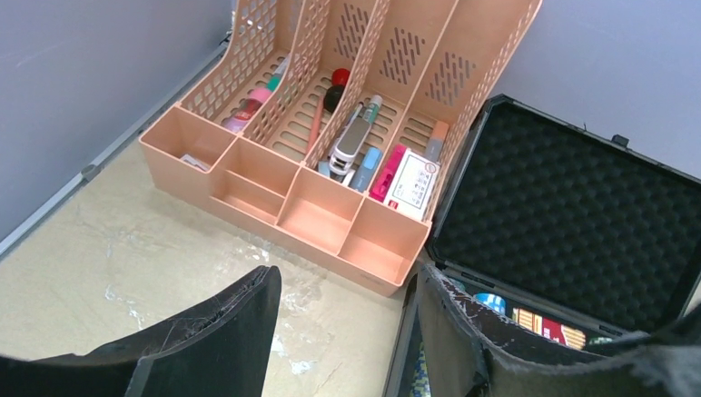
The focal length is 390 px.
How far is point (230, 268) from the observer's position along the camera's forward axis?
458mm

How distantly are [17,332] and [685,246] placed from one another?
2.460 ft

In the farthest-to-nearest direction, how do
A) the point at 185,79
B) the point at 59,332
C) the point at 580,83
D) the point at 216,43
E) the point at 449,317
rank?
the point at 216,43 → the point at 185,79 → the point at 580,83 → the point at 59,332 → the point at 449,317

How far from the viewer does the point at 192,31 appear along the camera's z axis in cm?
61.4

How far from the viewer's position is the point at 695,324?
25.3 cm

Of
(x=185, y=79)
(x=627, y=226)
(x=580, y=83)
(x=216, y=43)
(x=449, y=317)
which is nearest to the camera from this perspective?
(x=449, y=317)

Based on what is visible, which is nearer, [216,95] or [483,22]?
[483,22]

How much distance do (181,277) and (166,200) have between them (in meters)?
0.104

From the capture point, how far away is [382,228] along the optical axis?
47.5 cm

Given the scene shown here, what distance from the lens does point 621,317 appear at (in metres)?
0.478

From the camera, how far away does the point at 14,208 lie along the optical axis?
444 mm

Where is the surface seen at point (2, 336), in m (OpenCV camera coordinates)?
(-0.329, 0.131, 0.378)

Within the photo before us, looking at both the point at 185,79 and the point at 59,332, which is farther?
the point at 185,79

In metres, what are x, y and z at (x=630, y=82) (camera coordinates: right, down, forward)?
(0.389, -0.161, 0.523)

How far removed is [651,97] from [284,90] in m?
0.511

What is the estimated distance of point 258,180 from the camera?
49.9cm

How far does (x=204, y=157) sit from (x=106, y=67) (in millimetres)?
156

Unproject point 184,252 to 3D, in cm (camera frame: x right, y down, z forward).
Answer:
(-19.1, 6.2, 45.7)

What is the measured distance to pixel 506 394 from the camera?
5.4cm

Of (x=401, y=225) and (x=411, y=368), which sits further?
(x=401, y=225)

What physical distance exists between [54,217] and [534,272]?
1.862ft

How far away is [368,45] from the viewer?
1.683 feet

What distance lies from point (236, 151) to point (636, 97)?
21.64 inches
